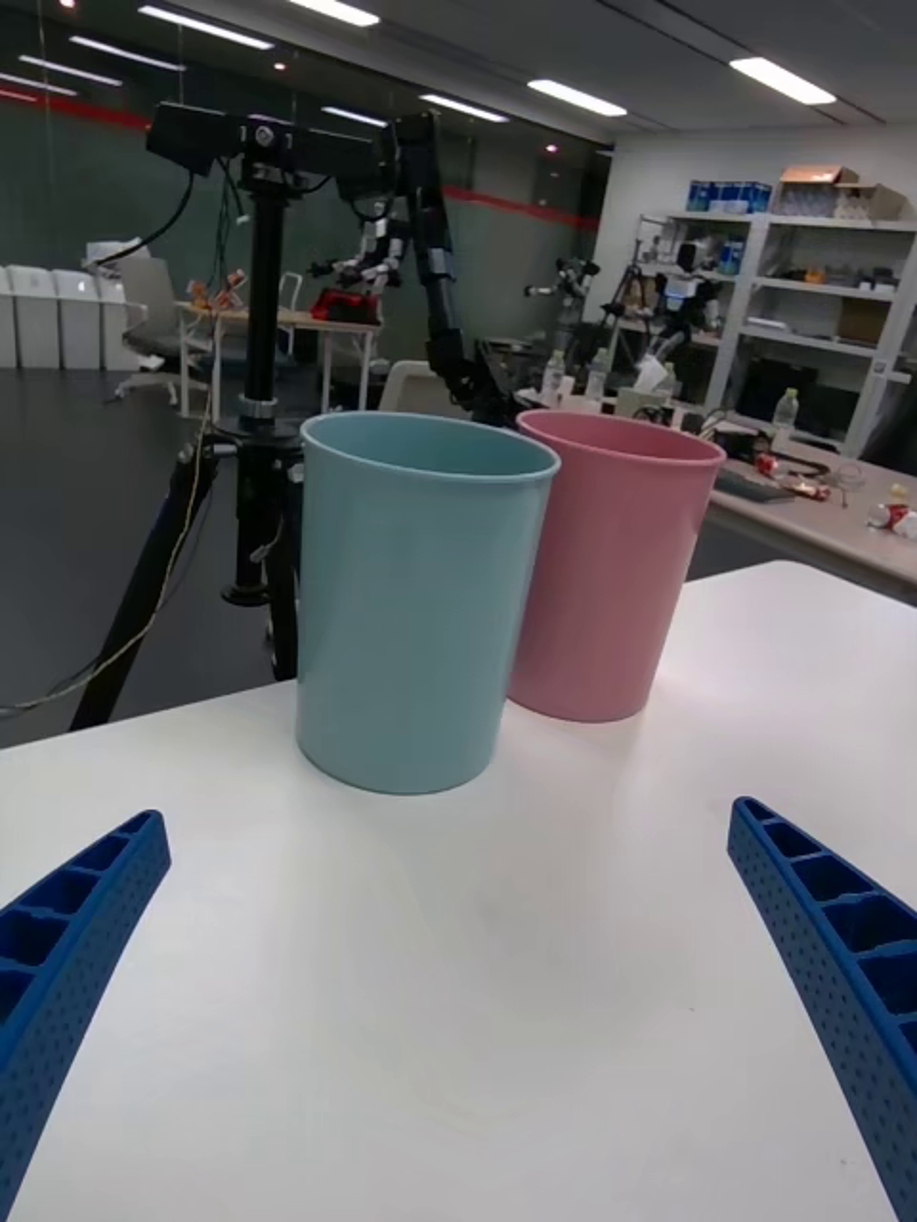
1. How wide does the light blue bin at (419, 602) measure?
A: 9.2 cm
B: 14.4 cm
B
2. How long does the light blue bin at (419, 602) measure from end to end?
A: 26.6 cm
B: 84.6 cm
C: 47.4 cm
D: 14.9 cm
A
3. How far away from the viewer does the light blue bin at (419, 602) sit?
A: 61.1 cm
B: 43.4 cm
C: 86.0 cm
B
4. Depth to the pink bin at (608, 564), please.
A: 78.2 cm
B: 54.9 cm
B
